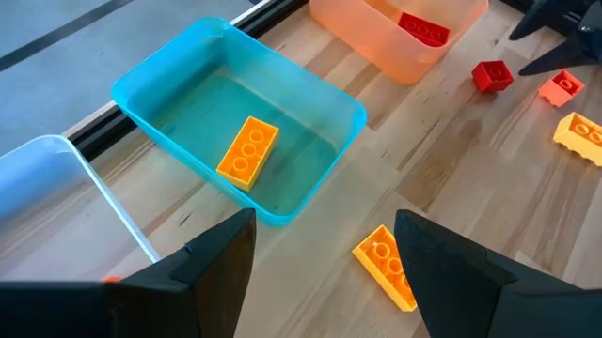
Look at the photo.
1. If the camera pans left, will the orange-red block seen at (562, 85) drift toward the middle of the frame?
no
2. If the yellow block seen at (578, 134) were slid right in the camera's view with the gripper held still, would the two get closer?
no
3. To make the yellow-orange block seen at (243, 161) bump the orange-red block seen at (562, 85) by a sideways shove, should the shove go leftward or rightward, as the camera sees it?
rightward
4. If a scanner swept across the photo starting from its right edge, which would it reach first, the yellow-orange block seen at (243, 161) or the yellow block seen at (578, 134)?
the yellow block
